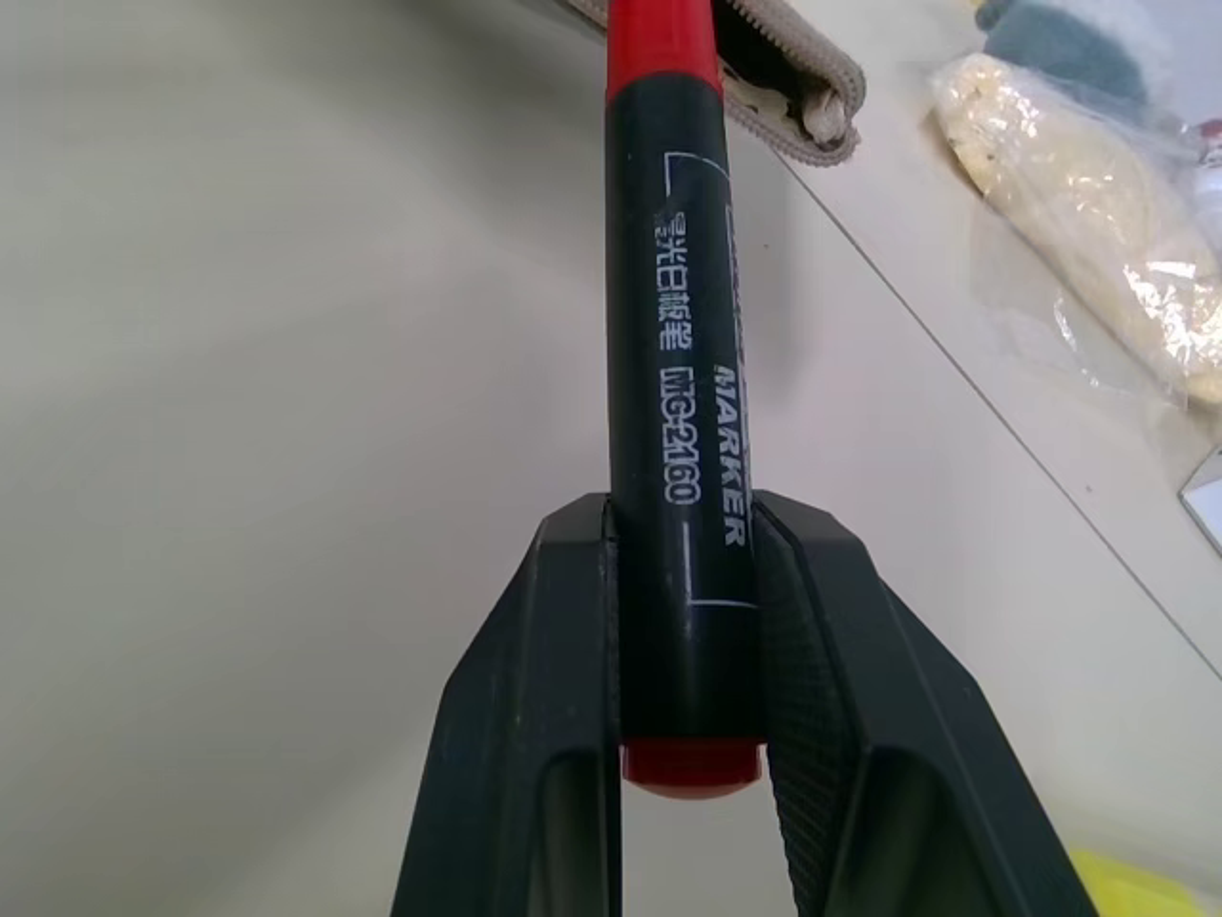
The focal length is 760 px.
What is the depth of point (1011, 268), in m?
0.319
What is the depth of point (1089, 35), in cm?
33.3
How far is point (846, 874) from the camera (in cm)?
6.3
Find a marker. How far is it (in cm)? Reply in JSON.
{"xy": [680, 457], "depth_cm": 8.8}
